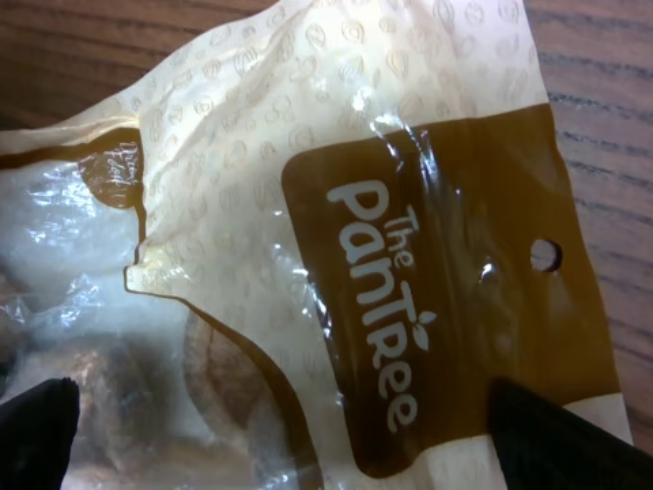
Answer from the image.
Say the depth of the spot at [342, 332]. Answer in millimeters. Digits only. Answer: 91
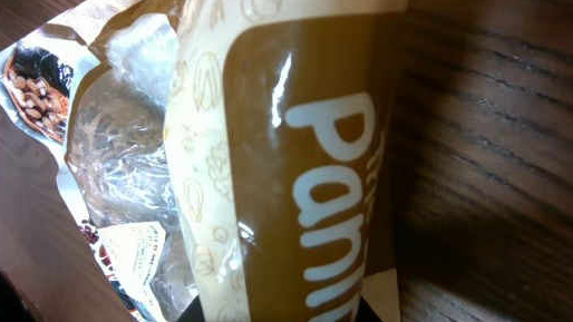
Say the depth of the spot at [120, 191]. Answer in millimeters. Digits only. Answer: 118
